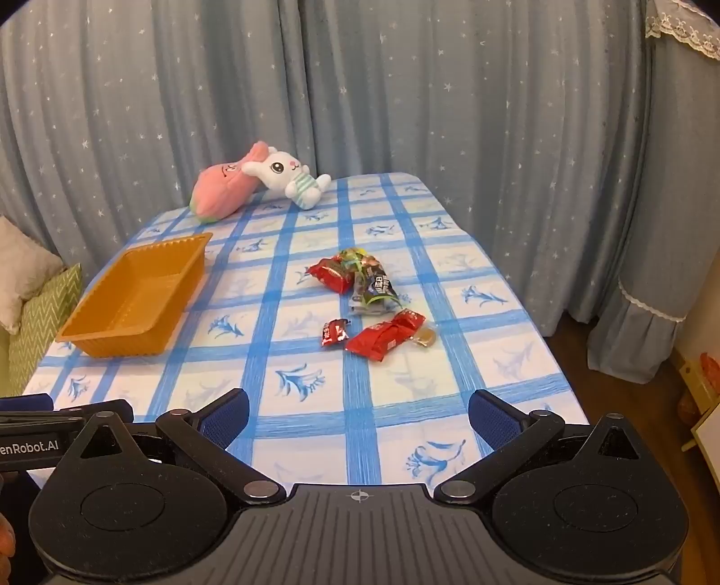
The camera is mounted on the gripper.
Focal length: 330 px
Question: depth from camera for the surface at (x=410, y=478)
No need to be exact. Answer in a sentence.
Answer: It's 26 cm away.

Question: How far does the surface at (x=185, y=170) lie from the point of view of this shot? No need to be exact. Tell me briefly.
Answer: Around 90 cm.

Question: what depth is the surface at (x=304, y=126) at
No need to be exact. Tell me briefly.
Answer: Close to 85 cm.

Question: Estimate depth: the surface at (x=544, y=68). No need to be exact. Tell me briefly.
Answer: About 75 cm from the camera.

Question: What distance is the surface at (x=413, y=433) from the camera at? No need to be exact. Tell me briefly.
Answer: About 30 cm.

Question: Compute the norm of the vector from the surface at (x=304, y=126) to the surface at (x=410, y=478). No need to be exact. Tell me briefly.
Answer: Approximately 91 cm.

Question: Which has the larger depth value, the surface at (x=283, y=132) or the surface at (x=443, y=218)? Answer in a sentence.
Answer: That would be the surface at (x=283, y=132).

